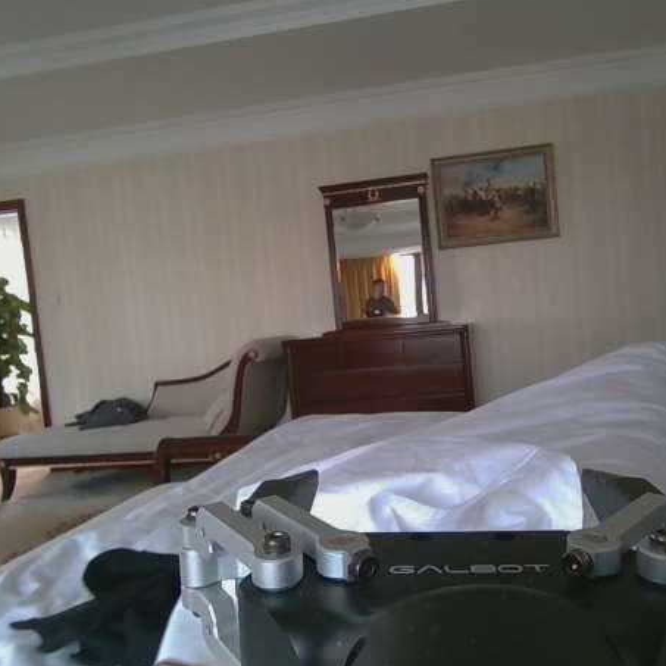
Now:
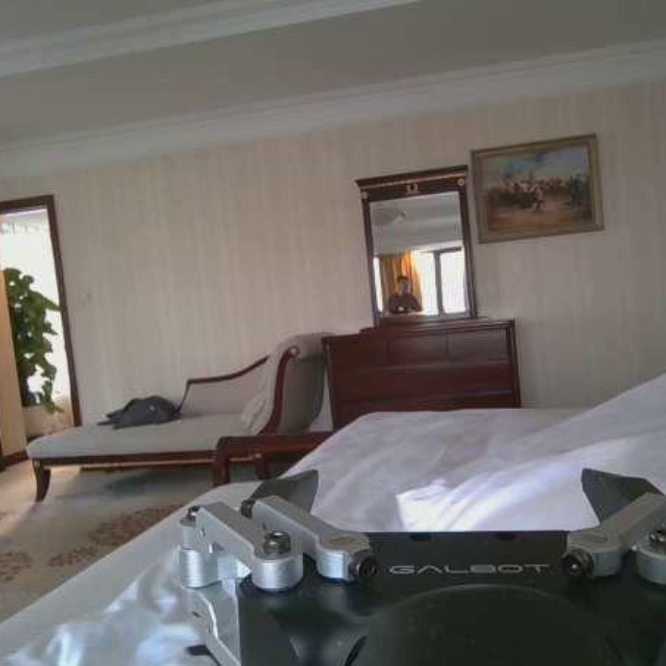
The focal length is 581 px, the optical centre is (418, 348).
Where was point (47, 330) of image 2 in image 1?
[22, 331]
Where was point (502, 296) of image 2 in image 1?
[459, 301]
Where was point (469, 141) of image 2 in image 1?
[430, 150]
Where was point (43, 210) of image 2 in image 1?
[14, 214]
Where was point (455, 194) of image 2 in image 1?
[415, 201]
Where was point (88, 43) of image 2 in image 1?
[50, 53]
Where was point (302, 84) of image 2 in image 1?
[265, 93]
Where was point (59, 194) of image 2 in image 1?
[29, 198]
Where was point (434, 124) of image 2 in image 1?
[395, 132]
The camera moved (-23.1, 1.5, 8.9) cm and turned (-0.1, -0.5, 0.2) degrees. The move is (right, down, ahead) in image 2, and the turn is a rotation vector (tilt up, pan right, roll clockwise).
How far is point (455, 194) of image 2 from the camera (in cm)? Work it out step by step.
Match in image 1: (415, 201)
Lens distortion: small
Corrected for the turn = (415, 201) rotated by (0.1, 0.5, -0.2) degrees = (420, 200)
Shift in x = 420 - 455 = -35 px
Pixels from centre = 420 - 418 = 2 px
Depth = (focal length * move right - pixels from centre * move ahead) / shift = (581 * (-23.1) - 2 * 8.9) / (-35) = (-13421.1 - 17.8) / (-35) = -13438.9 / (-35) = 384.0 cm
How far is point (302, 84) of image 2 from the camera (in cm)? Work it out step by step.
Match in image 1: (265, 93)
Lens distortion: small
Corrected for the turn = (265, 93) rotated by (0.1, 0.5, -0.2) degrees = (269, 93)
Shift in x = 269 - 302 = -33 px
Pixels from centre = 269 - 418 = -149 px
Depth = (focal length * move right - pixels from centre * move ahead) / shift = (581 * (-23.1) - (-149) * 8.9) / (-33) = (-13421.1 - (-1326.1)) / (-33) = -12095 / (-33) = 366.5 cm
